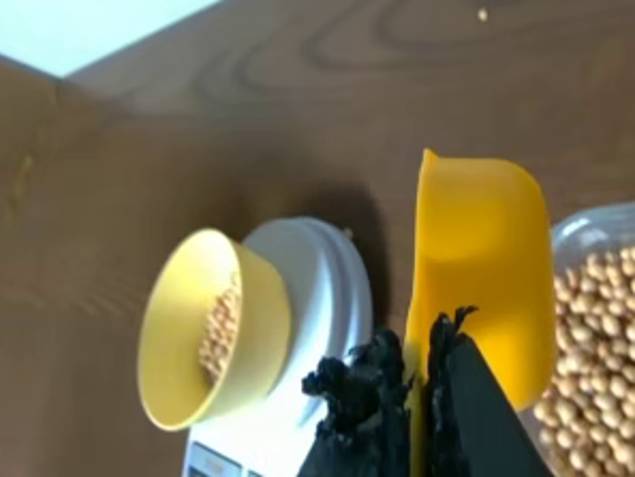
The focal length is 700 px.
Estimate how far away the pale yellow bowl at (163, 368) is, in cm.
42.9
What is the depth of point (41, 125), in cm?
111.8
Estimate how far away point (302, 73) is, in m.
0.592
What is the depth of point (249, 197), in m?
0.586
